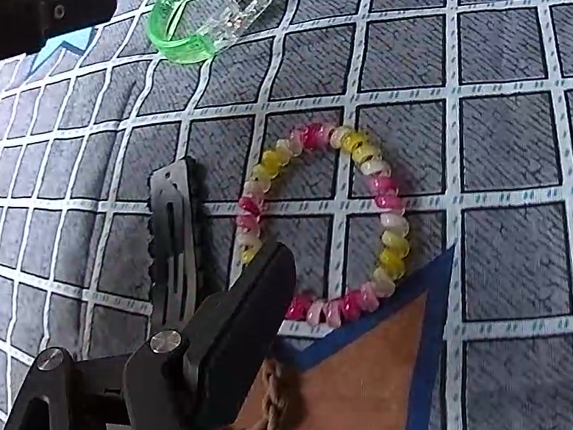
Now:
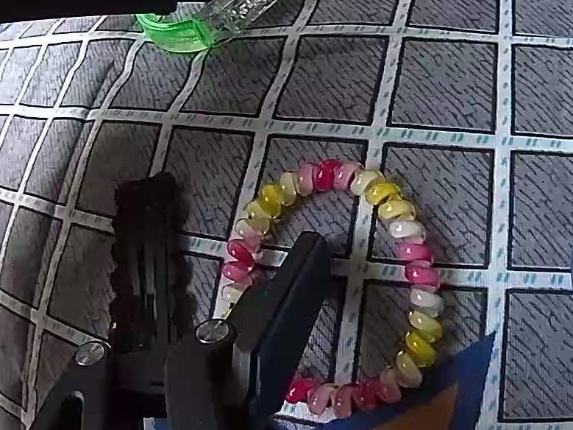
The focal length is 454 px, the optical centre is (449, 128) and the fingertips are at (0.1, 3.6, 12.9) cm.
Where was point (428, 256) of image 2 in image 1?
[395, 187]
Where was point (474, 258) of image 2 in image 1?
[433, 186]
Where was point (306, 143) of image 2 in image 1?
[295, 115]
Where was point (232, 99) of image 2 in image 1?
[235, 92]
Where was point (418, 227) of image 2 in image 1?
[385, 165]
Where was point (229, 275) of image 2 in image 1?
[242, 225]
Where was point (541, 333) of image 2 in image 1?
[494, 243]
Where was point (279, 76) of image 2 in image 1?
[271, 68]
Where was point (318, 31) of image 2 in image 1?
[299, 28]
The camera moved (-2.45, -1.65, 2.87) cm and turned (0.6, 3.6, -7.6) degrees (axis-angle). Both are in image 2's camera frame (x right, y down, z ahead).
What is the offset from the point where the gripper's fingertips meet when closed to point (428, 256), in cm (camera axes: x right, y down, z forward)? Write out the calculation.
Same point in image 1: (395, 187)
Lens distortion: small
Corrected for the turn = (395, 187) rotated by (-0.6, -3.6, 7.6) degrees = (358, 183)
Shift in y = 183 - 256 = -73 px
Pixels from centre = 183 - 128 = 55 px
Depth = (focal length · move down - pixels from centre · move ahead) / shift = (454 · (-1.65) - 55 · 2.87) / (-73) = (-749.1 - 157.85) / (-73) = -906.95 / (-73) = 12.4 cm
Right of the camera = (x - centre x) · depth / focal length = (428 - 449) · 12.4 / 454 = -0.6 cm
Down from the camera = (y - centre y) · depth / focal length = (256 - 128) · 12.4 / 454 = 3.5 cm
From the fingertips = (right, down, depth) - fingertips = (-0.6, 3.5, 12.4) - (0.1, 3.6, 12.9) = (-0.7, -0.1, -0.5) cm
If I closed now, would that point be between the fingertips? yes
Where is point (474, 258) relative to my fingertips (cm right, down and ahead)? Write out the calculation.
Same point in image 1: (433, 186)
Lens distortion: small
Corrected for the turn = (433, 186) rotated by (-0.6, -3.6, 7.6) degrees = (396, 187)
Shift in x = 396 - 474 = -78 px
Pixels from centre = 396 - 449 = -53 px
Depth = (focal length · move right - pixels from centre · move ahead) / shift = (454 · (-2.45) - (-53) · 2.87) / (-78) = (-1112.3 - (-152.11)) / (-78) = -960.19 / (-78) = 12.3 cm
Right of the camera = (x - centre x) · depth / focal length = (474 - 449) · 12.3 / 454 = 0.7 cm
Down from the camera = (y - centre y) · depth / focal length = (258 - 128) · 12.3 / 454 = 3.5 cm
From the fingertips = (right, down, depth) - fingertips = (0.7, 3.5, 12.3) - (0.1, 3.6, 12.9) = (0.6, -0.1, -0.6) cm
If I closed now, would that point be between the fingertips? yes
